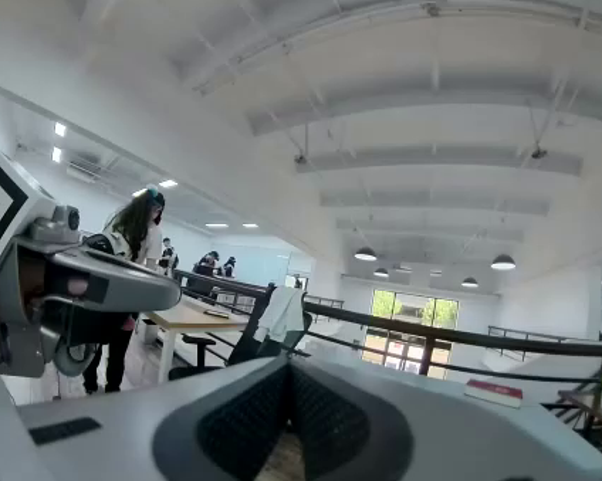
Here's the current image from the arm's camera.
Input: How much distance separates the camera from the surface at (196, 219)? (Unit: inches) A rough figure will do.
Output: 234 in
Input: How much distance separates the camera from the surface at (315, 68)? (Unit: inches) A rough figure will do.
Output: 96 in
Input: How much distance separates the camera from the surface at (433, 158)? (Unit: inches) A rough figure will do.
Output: 140 in
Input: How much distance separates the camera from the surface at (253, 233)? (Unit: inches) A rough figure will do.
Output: 246 in
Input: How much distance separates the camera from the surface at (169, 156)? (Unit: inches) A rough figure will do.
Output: 96 in
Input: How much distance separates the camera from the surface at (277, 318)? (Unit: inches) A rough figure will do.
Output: 55 in
